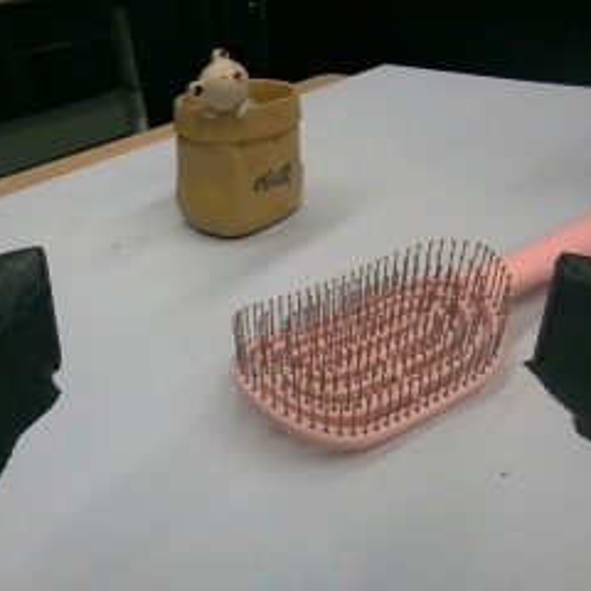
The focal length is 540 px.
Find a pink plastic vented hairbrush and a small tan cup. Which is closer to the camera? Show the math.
Pink plastic vented hairbrush: at (368, 350), depth ≈ 21.7 cm
Small tan cup: at (237, 185), depth ≈ 31.4 cm
Compare the depths: 21.7 < 31.4
Closer to the camera: pink plastic vented hairbrush
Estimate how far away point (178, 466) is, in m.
0.20
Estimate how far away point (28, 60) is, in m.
1.64
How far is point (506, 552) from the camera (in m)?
0.16
